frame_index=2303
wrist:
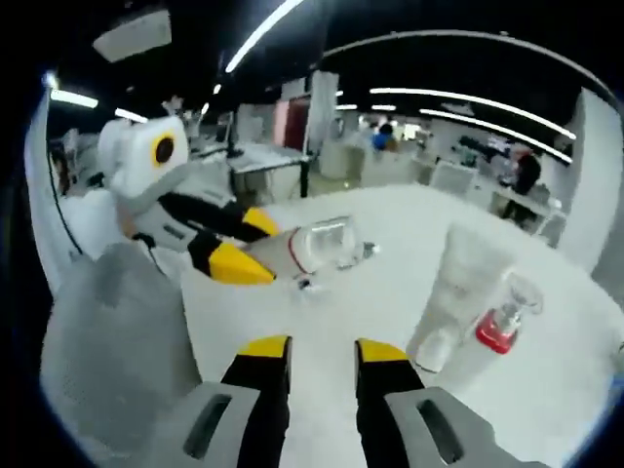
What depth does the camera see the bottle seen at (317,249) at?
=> around 12.6 cm
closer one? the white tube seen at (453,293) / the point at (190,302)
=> the white tube seen at (453,293)
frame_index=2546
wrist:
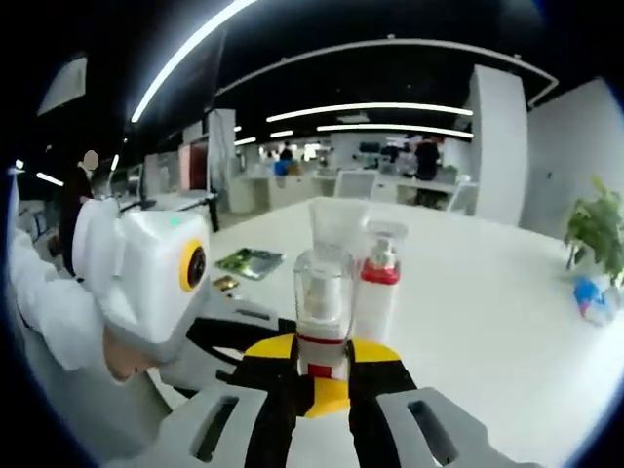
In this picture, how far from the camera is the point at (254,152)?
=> around 431.8 cm
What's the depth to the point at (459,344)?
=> around 22.7 cm
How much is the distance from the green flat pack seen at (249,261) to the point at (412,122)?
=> around 443.4 cm
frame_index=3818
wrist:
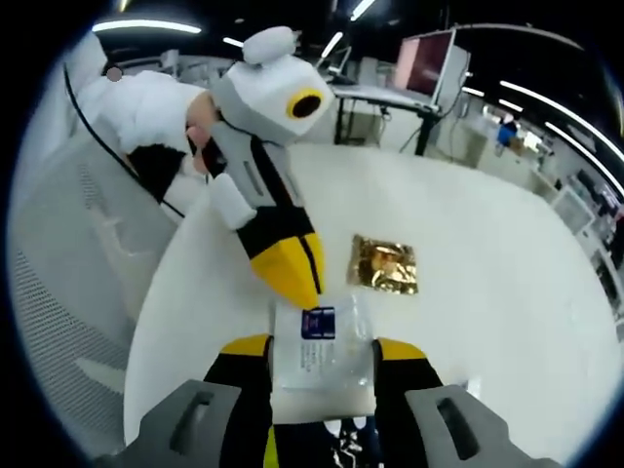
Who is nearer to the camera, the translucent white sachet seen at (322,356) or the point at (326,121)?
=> the translucent white sachet seen at (322,356)
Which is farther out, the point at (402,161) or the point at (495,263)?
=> the point at (402,161)
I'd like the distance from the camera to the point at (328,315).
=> around 13.0 cm
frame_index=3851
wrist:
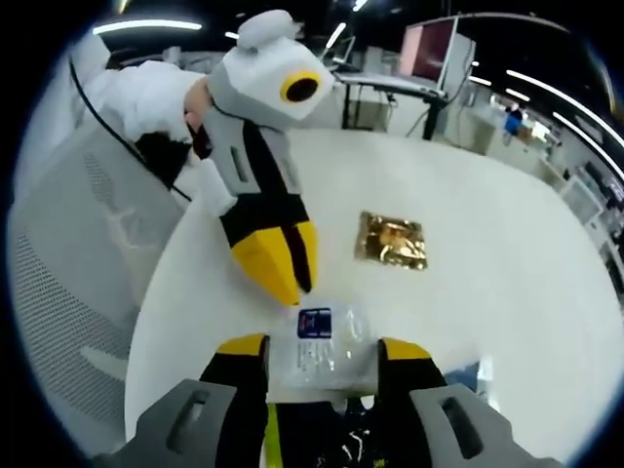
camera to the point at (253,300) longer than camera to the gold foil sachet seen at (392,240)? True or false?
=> false
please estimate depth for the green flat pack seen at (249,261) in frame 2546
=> around 47.8 cm
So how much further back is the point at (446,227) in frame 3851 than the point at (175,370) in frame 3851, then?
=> around 10.9 cm
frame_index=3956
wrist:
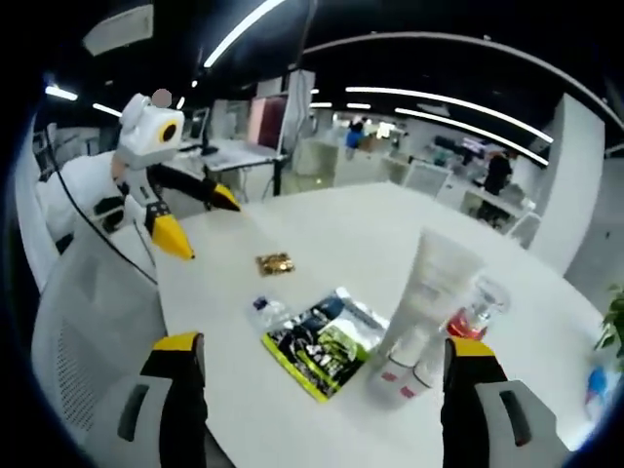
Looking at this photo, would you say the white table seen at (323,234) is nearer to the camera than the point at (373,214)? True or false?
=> true
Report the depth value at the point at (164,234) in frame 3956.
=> around 13.8 cm
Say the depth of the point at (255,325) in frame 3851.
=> around 12.7 cm
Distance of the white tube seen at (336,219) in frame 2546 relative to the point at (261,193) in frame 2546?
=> around 340.0 cm
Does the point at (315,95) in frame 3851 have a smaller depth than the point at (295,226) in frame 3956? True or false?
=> true
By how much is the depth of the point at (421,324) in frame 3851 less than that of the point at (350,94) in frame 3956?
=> 359.3 cm
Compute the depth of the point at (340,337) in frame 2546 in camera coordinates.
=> around 10.2 cm
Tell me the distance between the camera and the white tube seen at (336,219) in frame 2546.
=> around 19.6 cm
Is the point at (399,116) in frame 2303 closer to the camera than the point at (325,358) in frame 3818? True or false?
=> false
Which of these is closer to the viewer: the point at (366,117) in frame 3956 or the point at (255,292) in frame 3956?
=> the point at (255,292) in frame 3956
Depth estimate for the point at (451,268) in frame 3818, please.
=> around 19.1 cm
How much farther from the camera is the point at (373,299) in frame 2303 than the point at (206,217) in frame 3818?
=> 10.2 cm
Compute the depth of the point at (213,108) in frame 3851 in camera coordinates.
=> around 9.3 cm
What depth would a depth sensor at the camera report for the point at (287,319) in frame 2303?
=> around 28.1 cm
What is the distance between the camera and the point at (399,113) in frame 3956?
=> around 355.8 cm
